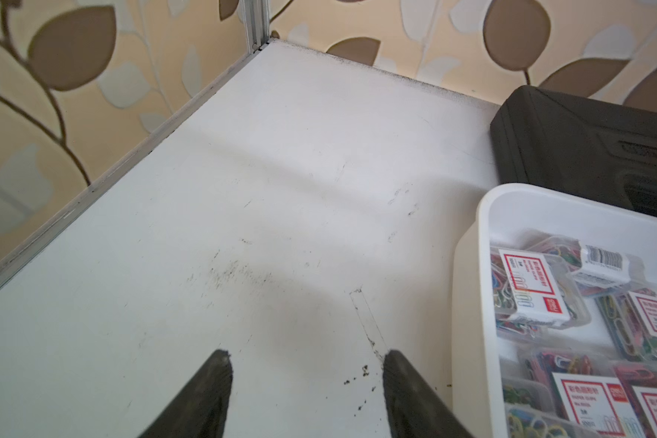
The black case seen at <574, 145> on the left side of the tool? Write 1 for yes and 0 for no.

0

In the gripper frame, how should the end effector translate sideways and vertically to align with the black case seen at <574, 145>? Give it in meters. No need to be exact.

Right by 0.28 meters and up by 0.04 meters

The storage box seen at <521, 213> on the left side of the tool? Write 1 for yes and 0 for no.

0

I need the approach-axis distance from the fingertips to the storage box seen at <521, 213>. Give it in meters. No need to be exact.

Approximately 0.14 meters

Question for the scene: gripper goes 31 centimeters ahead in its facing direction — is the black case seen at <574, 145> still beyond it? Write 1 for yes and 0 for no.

0

